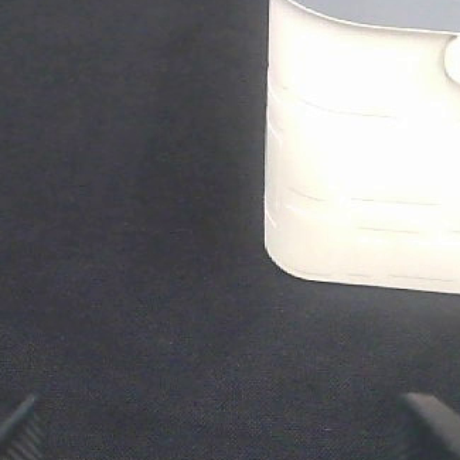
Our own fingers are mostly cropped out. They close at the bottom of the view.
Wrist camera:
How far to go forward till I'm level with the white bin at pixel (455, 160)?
Around 0.235 m.
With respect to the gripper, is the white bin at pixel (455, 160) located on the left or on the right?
Right.
